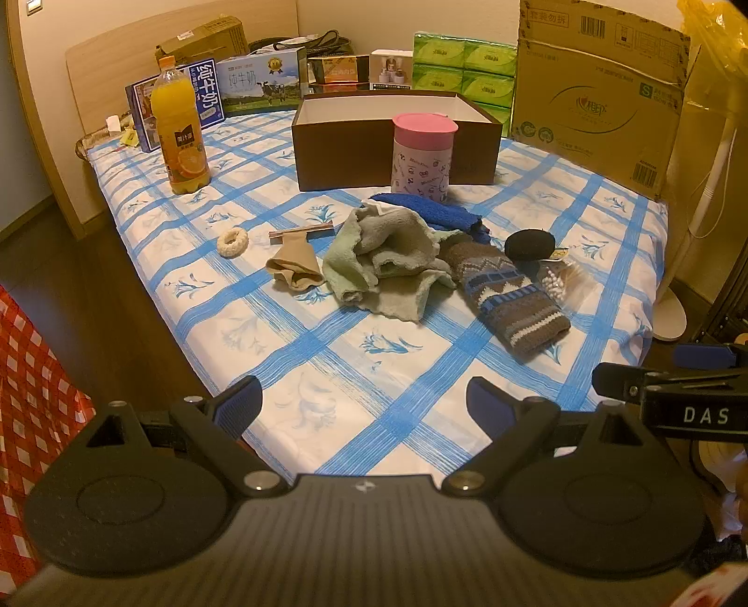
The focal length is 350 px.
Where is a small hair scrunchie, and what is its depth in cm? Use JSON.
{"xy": [233, 242], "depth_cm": 45.1}
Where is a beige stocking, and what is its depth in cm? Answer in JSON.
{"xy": [295, 266], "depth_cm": 38.2}
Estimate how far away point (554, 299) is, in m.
0.356
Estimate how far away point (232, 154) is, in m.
0.711
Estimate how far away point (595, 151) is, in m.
0.604
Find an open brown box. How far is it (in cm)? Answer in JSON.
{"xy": [350, 151], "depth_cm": 51.1}
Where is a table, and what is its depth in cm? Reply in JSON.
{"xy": [327, 374], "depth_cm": 30.9}
